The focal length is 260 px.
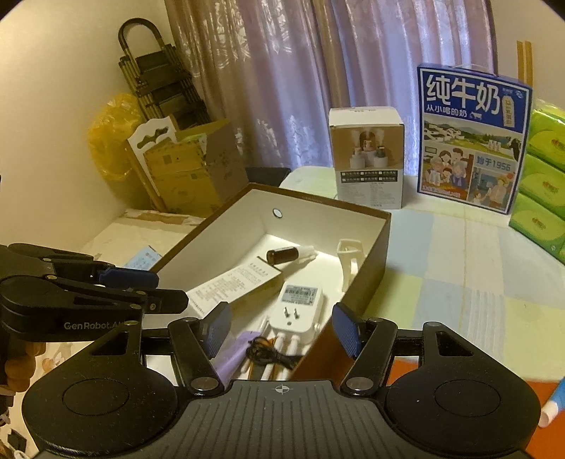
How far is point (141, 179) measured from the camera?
121.6 cm

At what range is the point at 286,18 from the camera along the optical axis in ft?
3.359

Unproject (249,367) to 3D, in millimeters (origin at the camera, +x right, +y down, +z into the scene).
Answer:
(-43, 158, 311)

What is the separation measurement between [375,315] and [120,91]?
1.737 meters

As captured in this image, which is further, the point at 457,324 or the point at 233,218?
the point at 233,218

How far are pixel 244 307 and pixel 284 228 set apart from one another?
171mm

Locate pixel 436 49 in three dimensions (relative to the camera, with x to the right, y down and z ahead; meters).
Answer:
(0.716, -0.906, 0.818)

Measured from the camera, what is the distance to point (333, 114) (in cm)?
45.1

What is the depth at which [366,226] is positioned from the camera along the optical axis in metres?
0.354

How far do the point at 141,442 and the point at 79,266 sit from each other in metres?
0.182

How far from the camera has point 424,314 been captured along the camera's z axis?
0.325 meters

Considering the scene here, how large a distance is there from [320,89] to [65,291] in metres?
1.489

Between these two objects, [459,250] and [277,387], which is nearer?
[277,387]

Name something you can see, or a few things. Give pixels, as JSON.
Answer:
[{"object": "white-and-blue tube", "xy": [554, 403]}]

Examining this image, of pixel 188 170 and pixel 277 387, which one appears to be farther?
pixel 188 170

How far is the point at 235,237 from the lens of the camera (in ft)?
1.496

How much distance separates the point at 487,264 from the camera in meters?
0.349

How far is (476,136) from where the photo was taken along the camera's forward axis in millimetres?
365
